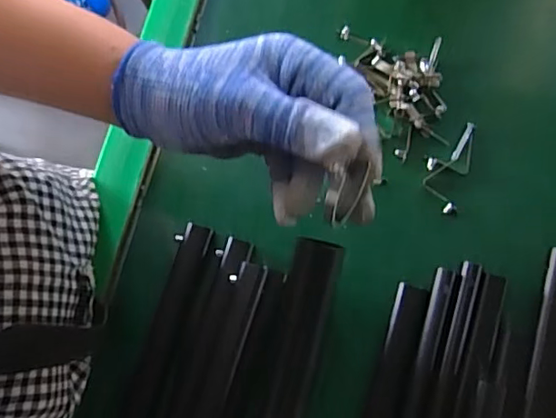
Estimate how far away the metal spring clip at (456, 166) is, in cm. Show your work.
Edge pixels: (467, 122), (454, 214)
Real size ≈ 7.8 cm
Apparent size = √((467 − 454)² + (214 − 122)²) = 93 px
Focal length ≈ 540 px
Distance from the camera = focal length × real size / apparent size = 540 × 7.8 / 93 = 45.3 cm
